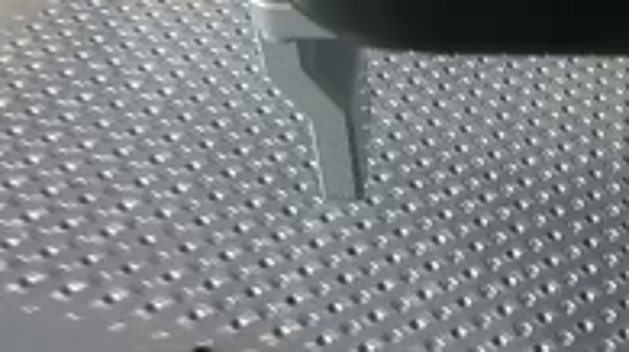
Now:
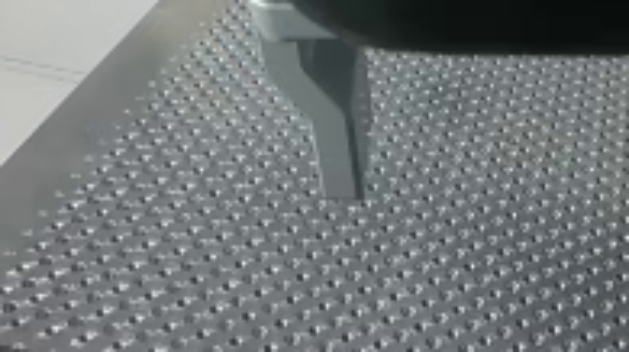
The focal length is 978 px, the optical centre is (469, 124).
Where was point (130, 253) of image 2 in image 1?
[8, 170]
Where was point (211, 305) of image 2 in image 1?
[101, 227]
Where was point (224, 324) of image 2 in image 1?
[116, 249]
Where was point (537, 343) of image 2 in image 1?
[492, 268]
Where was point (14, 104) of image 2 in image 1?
out of view
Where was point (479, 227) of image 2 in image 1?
[428, 141]
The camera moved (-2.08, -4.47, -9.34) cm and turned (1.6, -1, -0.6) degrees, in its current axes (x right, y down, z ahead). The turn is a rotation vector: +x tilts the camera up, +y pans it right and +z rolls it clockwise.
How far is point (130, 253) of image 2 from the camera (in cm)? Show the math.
Same point in image 1: (8, 170)
Lens distortion: small
Without the rotation = (8, 170) rotated by (-1.6, 1, 0.6) degrees = (27, 192)
Shift in x = 27 - 130 = -103 px
Pixels from centre = 27 - 469 = -442 px
Depth = (focal length * move right - pixels from centre * move ahead) / shift = (978 * (-2.08) - (-442) * (-9.34)) / (-103) = (-2034.24 - 4128.28) / (-103) = -6162.52 / (-103) = 59.8 cm
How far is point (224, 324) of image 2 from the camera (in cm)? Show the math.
Same point in image 1: (116, 249)
Lens distortion: small
Without the rotation = (116, 249) rotated by (-1.6, 1, 0.6) degrees = (132, 272)
Shift in x = 132 - 224 = -92 px
Pixels from centre = 132 - 469 = -337 px
Depth = (focal length * move right - pixels from centre * move ahead) / shift = (978 * (-2.08) - (-337) * (-9.34)) / (-92) = (-2034.24 - 3147.58) / (-92) = -5181.82 / (-92) = 56.3 cm
